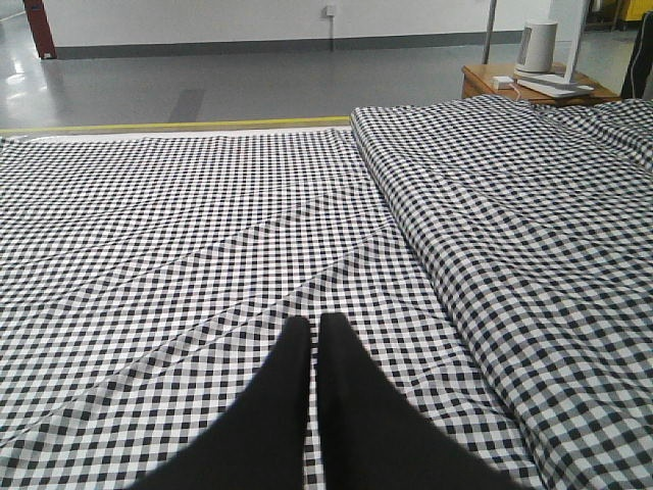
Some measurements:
Is point x=345, y=241 less than 600 mm from the camera?
(1) Yes
(2) No
Answer: 2
Determine whether point x=204, y=226 is positioned at a distance of less than 1300 mm from the camera.
(1) Yes
(2) No
Answer: 1
Now find how far point x=304, y=98 is from point x=313, y=85.
(1) 312 mm
(2) 591 mm
(3) 165 mm
(4) 87 mm
Answer: 1
Camera-to-point x=632, y=284 range?
(1) 1012 mm
(2) 2268 mm
(3) 676 mm
(4) 1515 mm
Answer: 3
Verify: point x=313, y=85 has smaller depth from the camera than point x=126, y=143.
(1) Yes
(2) No
Answer: 2
